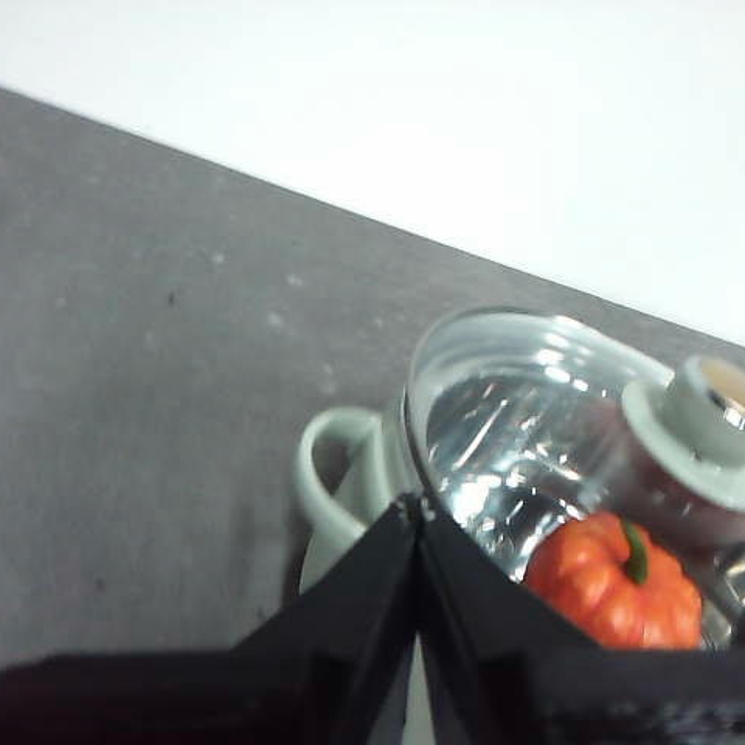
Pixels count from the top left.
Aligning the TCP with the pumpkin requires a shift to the right.
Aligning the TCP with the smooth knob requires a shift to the right.
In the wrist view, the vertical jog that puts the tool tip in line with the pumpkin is 113 mm down.
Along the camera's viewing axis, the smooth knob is 263 mm out.
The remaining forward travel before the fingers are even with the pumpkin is 131 mm.
